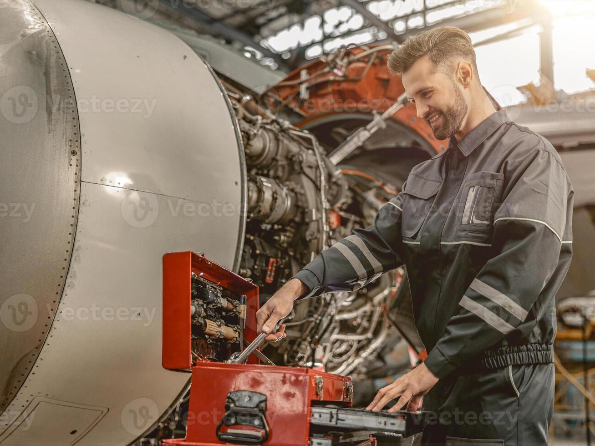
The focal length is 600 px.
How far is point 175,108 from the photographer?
9.42 ft

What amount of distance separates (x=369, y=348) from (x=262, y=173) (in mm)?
2108

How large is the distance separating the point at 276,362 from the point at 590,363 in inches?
453

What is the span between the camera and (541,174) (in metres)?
1.86

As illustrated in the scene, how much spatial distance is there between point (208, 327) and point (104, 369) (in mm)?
601

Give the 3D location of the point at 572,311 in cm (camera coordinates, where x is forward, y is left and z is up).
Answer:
(1012, -463, -149)

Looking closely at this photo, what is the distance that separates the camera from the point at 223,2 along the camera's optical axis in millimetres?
12518

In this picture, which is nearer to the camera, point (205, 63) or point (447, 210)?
point (447, 210)

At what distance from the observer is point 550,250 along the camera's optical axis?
177cm

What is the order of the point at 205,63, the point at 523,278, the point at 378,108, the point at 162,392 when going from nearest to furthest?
the point at 523,278 < the point at 162,392 < the point at 205,63 < the point at 378,108

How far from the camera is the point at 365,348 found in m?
5.31

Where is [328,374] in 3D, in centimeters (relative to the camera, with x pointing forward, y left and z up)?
(207, -11, -52)

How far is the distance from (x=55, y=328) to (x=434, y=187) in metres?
1.55

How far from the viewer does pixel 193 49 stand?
342cm

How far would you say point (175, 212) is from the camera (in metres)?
2.71

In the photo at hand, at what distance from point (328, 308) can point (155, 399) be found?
5.51ft

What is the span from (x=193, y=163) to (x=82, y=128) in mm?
564

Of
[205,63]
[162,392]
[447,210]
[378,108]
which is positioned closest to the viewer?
[447,210]

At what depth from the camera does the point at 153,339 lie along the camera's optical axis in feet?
8.63

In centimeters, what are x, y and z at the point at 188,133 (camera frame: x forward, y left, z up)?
(288, 52, 43)

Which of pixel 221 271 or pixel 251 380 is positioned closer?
pixel 251 380

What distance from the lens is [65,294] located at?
7.68ft

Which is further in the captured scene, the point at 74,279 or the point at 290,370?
the point at 74,279
